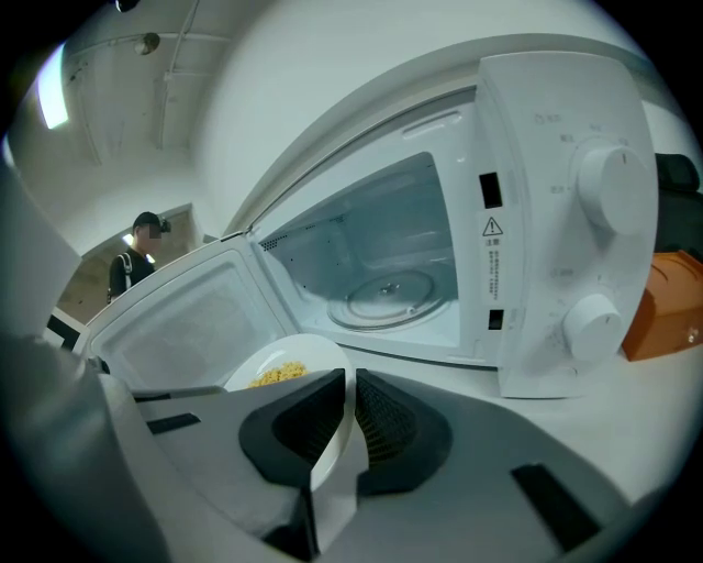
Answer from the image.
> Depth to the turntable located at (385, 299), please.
30.0 cm
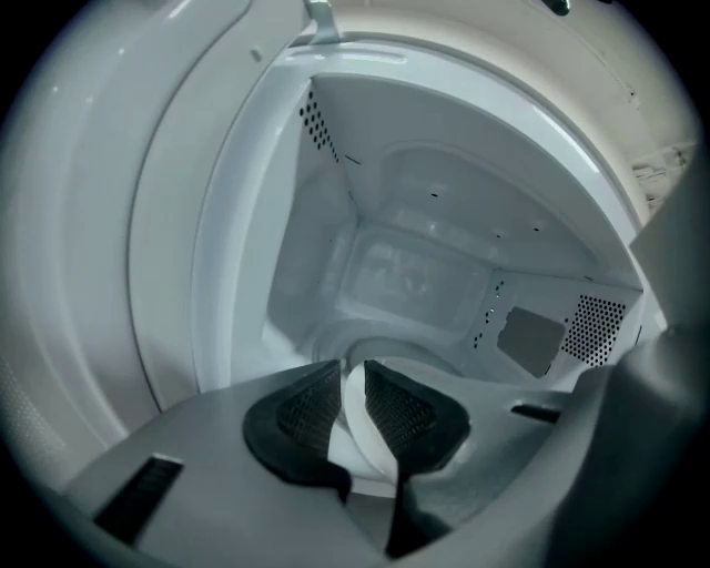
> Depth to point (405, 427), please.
6.7 cm
